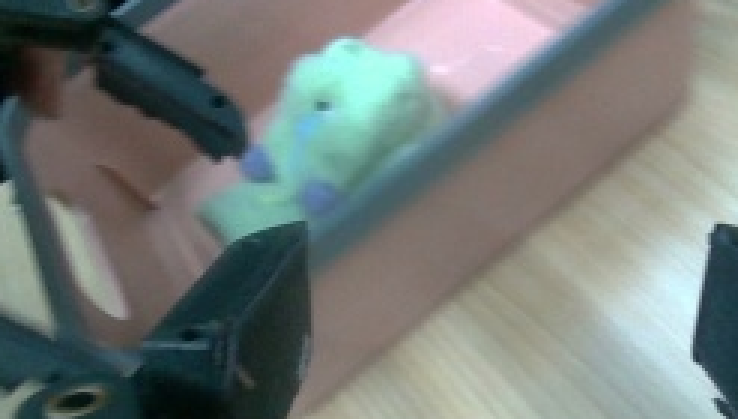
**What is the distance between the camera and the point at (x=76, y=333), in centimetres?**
around 21.2 cm

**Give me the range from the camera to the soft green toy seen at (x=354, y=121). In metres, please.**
around 0.265 m

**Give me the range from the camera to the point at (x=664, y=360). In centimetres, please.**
around 21.6 cm

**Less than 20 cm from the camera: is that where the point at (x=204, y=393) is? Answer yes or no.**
yes

